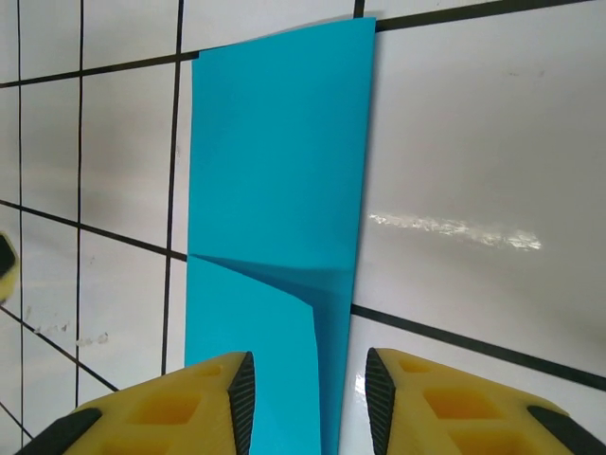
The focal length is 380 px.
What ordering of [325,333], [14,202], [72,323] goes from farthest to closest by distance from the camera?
[14,202] → [72,323] → [325,333]

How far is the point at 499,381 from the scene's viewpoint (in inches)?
4.45

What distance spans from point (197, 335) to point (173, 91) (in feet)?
0.410

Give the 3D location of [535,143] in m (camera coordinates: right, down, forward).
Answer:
(0.065, -0.025, 0.104)

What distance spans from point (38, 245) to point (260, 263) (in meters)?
0.233

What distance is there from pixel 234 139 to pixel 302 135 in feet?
0.121

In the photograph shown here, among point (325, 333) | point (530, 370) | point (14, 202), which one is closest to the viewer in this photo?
point (530, 370)

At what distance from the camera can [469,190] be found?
11.5 cm

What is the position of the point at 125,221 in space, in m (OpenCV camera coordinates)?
(-0.106, -0.006, 0.222)

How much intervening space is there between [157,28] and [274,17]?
0.260 ft

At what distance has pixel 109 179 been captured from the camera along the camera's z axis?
0.229 m

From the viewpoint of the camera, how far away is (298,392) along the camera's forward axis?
0.156 m

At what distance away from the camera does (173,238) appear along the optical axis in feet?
0.648

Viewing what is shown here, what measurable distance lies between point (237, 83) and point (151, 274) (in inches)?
4.55

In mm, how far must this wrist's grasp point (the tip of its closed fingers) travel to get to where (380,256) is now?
53

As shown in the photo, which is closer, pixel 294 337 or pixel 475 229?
pixel 475 229

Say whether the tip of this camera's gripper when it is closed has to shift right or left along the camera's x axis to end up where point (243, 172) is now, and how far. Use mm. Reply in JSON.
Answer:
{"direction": "left", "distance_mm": 28}

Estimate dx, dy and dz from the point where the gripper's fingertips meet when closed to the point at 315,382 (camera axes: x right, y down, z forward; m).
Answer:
(0.003, 0.027, 0.058)

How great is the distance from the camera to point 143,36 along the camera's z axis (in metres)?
0.202

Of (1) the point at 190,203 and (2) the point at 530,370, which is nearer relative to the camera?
(2) the point at 530,370

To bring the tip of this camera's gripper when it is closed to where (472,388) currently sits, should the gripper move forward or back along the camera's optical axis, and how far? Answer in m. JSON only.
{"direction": "back", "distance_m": 0.024}

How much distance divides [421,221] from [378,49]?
0.199 feet

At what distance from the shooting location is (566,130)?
10.0cm

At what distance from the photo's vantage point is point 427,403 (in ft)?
0.222

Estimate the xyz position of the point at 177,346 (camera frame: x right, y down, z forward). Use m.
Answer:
(-0.068, 0.062, 0.201)

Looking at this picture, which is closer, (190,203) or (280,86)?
(280,86)

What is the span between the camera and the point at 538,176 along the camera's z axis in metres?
0.104
